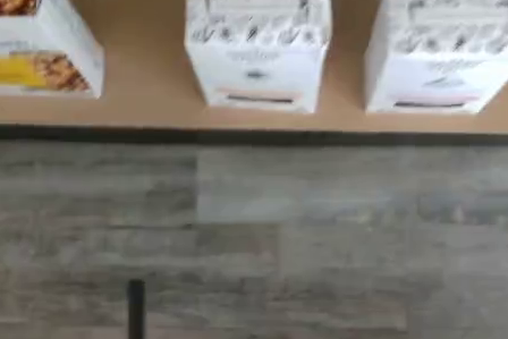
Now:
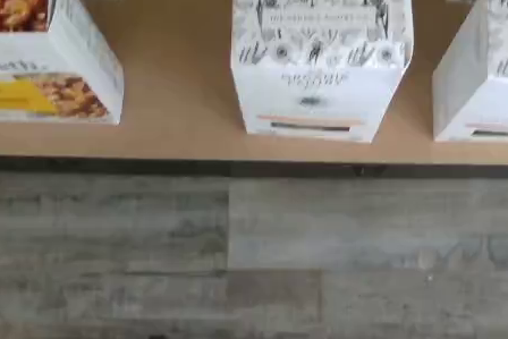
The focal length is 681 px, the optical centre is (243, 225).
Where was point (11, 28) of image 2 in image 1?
[8, 13]
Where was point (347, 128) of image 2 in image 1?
[291, 100]
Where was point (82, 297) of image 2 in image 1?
[70, 247]
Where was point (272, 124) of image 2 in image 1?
[228, 96]
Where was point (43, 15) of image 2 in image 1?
[33, 3]
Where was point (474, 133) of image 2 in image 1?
[396, 104]
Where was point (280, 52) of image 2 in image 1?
[224, 33]
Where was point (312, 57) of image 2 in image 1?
[250, 37]
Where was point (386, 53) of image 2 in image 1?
[308, 35]
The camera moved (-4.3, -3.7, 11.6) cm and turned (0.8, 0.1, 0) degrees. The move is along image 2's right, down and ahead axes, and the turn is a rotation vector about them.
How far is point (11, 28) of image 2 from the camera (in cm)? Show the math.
Same point in image 1: (8, 13)
Lens distortion: small
With the camera's turn undone = (8, 13) rotated by (-0.8, -0.1, 0) degrees = (8, 23)
Disparity in y = 23 − 28 = -5 px, too small to triangulate
Estimated depth ≈ 46.8 cm
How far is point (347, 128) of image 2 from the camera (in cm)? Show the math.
Same point in image 1: (291, 100)
Lens distortion: small
With the camera's turn undone = (291, 100) rotated by (-0.8, -0.1, 0) degrees = (290, 110)
Disparity in x = 290 − 347 = -57 px
Pixels from centre = 290 − 243 = 47 px
Depth = (focal length × move right − pixels from centre × move ahead) ÷ disparity = (681 × (-4.3) − 47 × 11.6) ÷ (-57) = (-2928.3 − 545.2) ÷ (-57) = -3473.5 ÷ (-57) = 60.9 cm
